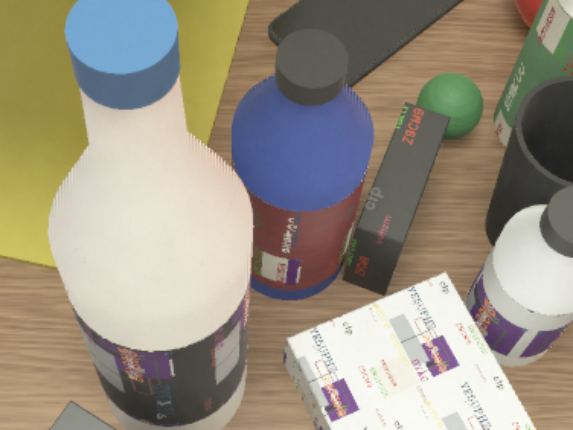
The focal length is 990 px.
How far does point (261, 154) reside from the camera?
1.450ft

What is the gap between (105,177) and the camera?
0.31 meters

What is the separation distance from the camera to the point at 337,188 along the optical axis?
450 millimetres

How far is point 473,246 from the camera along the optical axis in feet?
1.90

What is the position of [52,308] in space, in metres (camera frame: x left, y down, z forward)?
(0.130, 0.052, 0.548)

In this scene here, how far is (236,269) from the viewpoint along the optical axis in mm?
361

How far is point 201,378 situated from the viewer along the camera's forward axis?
428 millimetres

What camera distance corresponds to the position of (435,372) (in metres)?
0.50

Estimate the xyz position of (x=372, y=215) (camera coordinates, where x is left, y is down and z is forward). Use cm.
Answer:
(-4.4, 0.0, 50.7)

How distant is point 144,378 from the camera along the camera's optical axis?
0.42 metres

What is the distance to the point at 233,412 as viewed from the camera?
522mm
